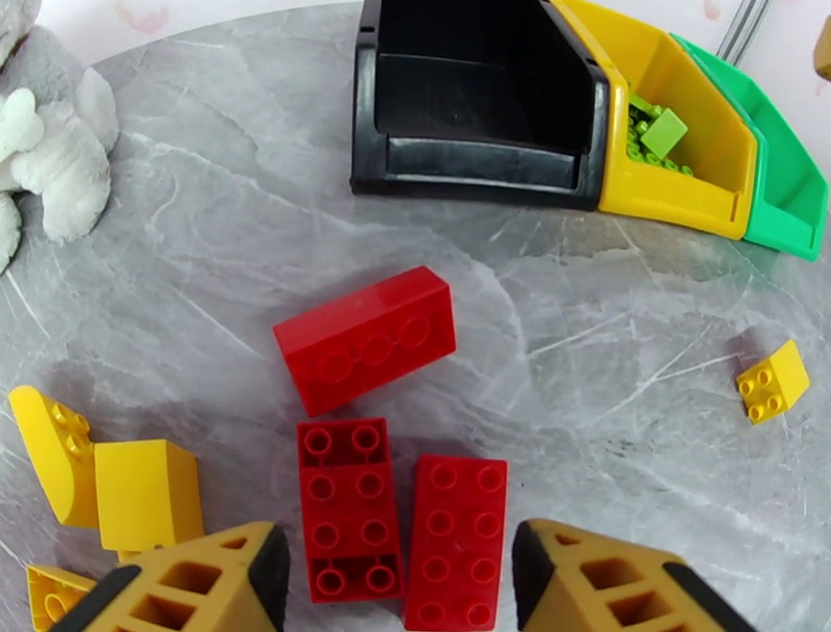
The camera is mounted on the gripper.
Q: If sunlight bounced off a mirror at the yellow lego at x=53, y=430 and landed on the red studded plastic brick at x=347, y=347, which way in the frame would the reflected light travel, left or right?
A: right
Q: Which way should the gripper drift, left or right, to steer clear of the yellow lego at x=53, y=430?
A: right
